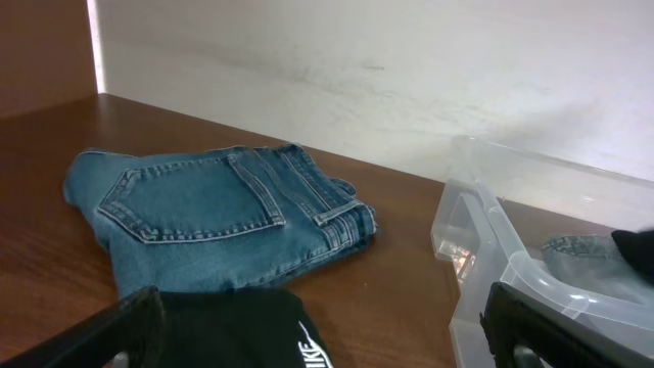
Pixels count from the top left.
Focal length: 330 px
move needed by the fingertips to reach the white logo, gripper frame
In cm, please.

left by 1.0 centimeters, down by 14.1 centimeters and forward by 9.3 centimeters

move needed by the fingertips to reach the black garment seen at x=243, y=328, gripper frame
In cm, please.

left by 6.2 centimeters, down by 13.1 centimeters and forward by 10.2 centimeters

Work out how far the gripper fingertips are from the jeans seen at x=219, y=220. In cm, please.

roughly 23.9 centimeters

